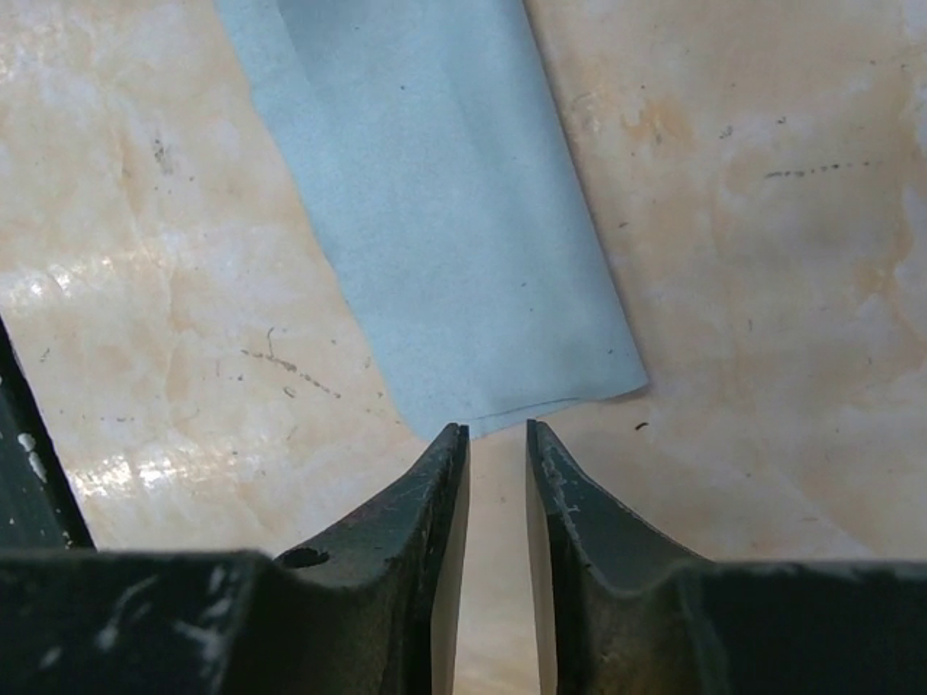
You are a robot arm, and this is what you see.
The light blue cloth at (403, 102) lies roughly 9 centimetres from the fingertips.
